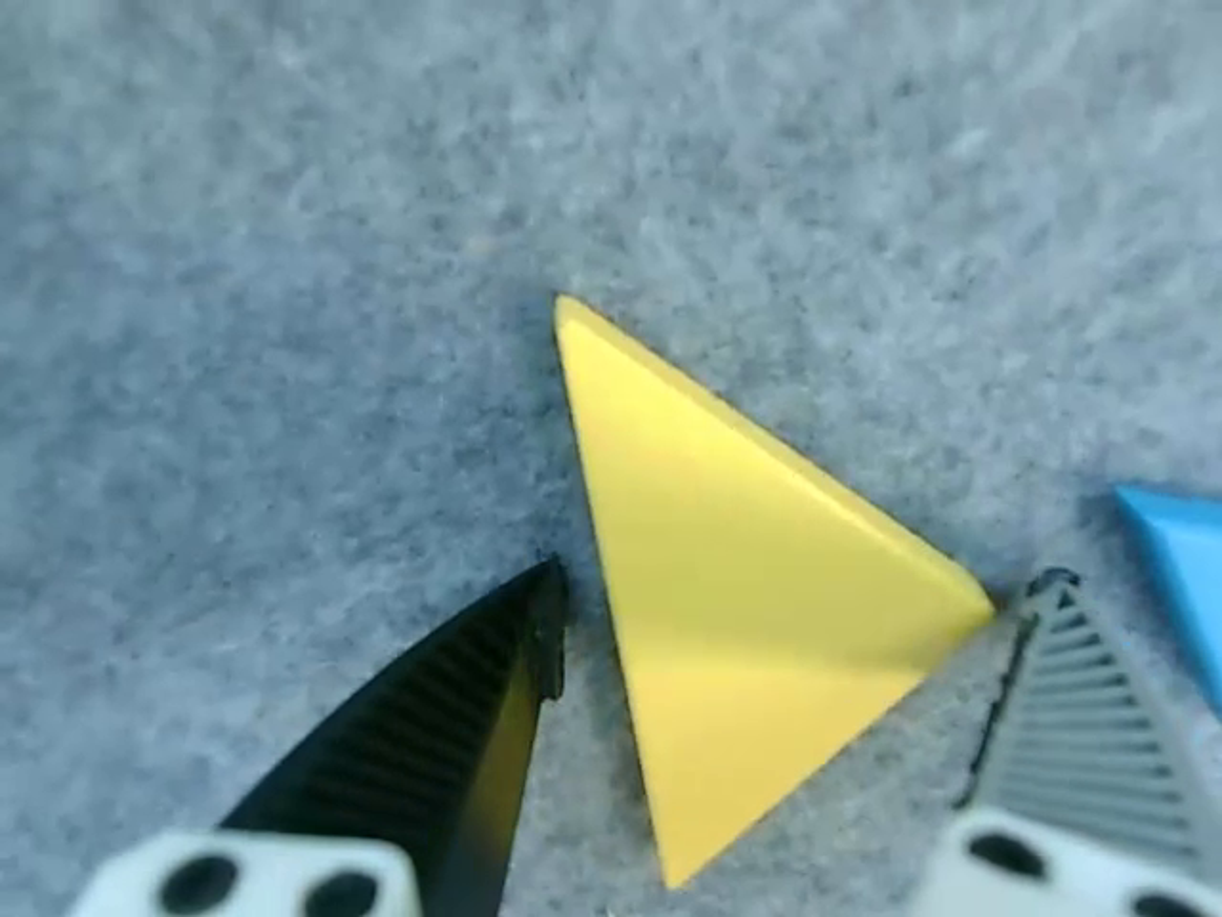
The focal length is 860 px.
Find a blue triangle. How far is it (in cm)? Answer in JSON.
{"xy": [1180, 530], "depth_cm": 10.4}
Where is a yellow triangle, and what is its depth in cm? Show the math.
Position in the image: (778, 610)
Edge pixels: (608, 593), (908, 533)
Apparent size = sqrt((908 - 608)^2 + (593 - 533)^2) = 306 px
Real size: about 3.8 cm
Distance = focal length * real size / apparent size = 860 * 3.8 / 306 = 10.7 cm
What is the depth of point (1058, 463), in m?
0.108
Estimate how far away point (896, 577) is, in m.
0.108
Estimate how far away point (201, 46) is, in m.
0.082
